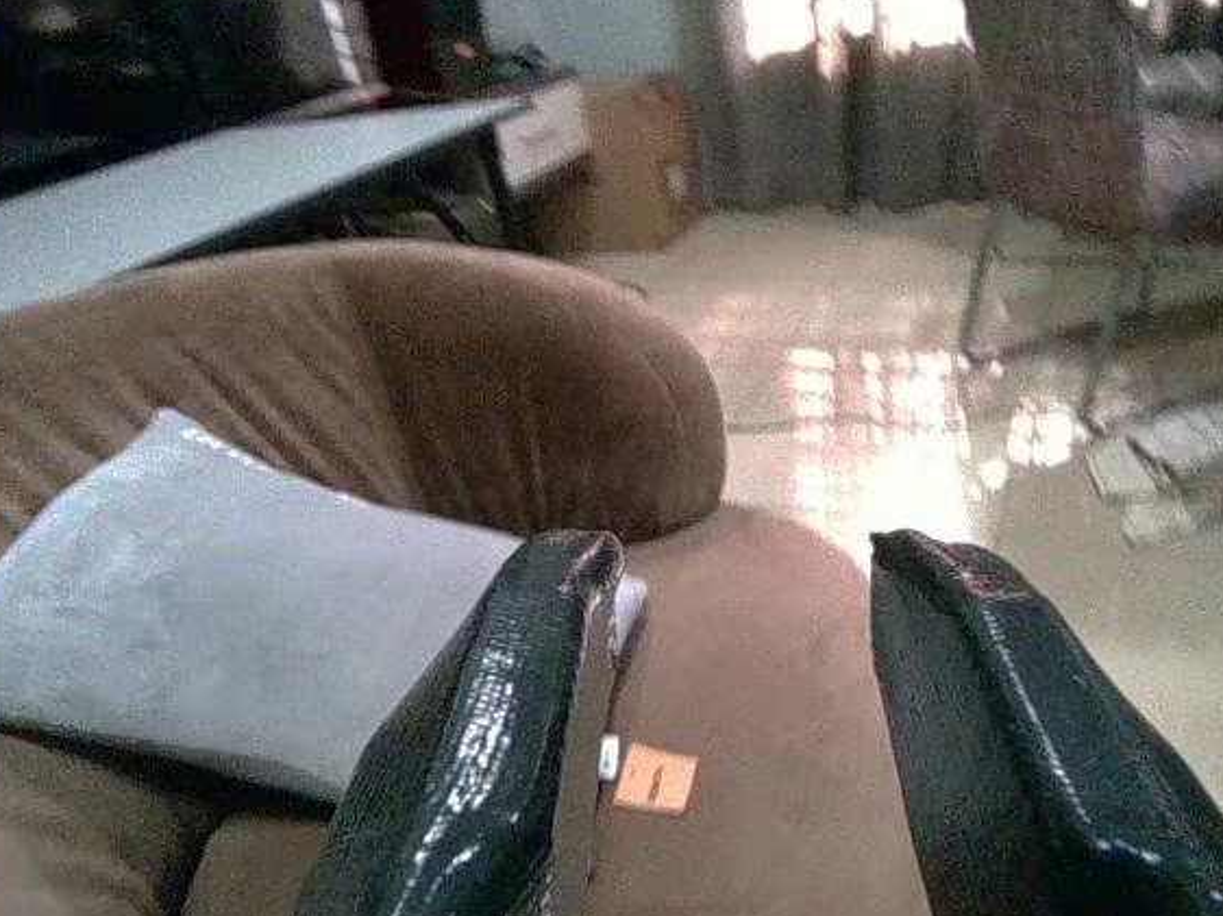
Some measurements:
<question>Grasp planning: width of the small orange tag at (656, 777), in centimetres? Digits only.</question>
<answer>4.6</answer>
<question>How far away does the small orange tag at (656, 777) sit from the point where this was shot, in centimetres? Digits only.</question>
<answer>58.6</answer>
